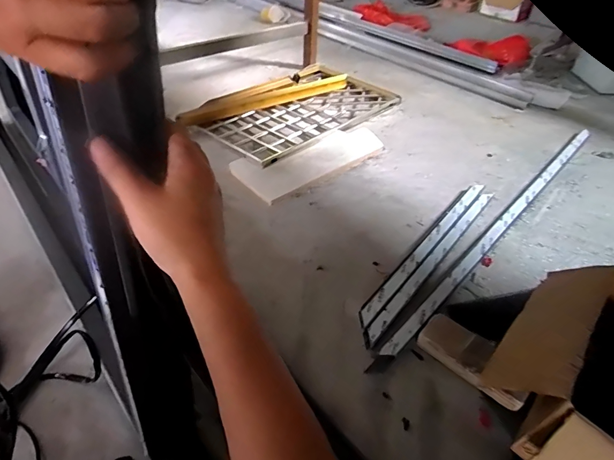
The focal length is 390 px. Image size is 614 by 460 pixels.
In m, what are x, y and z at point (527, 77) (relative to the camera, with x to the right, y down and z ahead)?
(1.025, -0.711, 1.816)

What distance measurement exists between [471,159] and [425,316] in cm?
72.3

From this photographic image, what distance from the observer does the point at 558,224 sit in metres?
1.068

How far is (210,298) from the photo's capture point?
0.260m

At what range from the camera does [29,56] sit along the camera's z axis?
21.8 centimetres

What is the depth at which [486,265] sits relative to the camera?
0.940 metres

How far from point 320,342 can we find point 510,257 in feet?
1.805

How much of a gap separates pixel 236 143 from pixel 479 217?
0.805m

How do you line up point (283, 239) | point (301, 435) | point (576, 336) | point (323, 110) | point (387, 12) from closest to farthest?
1. point (301, 435)
2. point (576, 336)
3. point (283, 239)
4. point (323, 110)
5. point (387, 12)

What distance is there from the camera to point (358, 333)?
792 millimetres

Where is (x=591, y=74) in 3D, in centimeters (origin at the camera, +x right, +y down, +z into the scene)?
(134.3, -73.8, 184.5)

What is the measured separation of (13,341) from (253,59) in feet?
5.428

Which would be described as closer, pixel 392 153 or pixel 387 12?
pixel 392 153

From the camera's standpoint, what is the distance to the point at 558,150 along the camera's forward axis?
1.331 metres

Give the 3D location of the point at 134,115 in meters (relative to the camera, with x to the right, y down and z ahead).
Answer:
(-0.119, -0.079, 0.270)

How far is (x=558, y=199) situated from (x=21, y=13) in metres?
1.294

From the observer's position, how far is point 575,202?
1.132 m

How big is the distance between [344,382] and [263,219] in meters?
0.489

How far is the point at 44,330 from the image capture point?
2.608 feet

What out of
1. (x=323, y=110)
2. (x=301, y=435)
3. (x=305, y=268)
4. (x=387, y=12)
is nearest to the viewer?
(x=301, y=435)

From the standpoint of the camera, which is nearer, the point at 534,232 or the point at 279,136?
the point at 534,232

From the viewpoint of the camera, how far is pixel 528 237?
3.388 ft

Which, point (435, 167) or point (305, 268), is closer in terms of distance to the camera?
point (305, 268)
